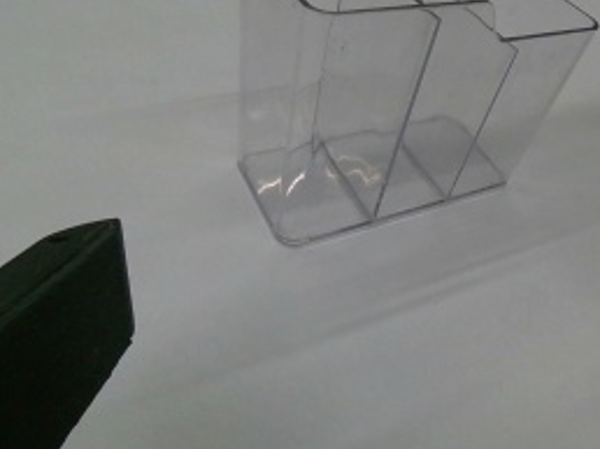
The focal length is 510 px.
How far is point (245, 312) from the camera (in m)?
0.185
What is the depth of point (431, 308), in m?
0.200
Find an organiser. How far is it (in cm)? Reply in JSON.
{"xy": [412, 52], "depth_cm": 15.5}
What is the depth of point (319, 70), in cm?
14.7
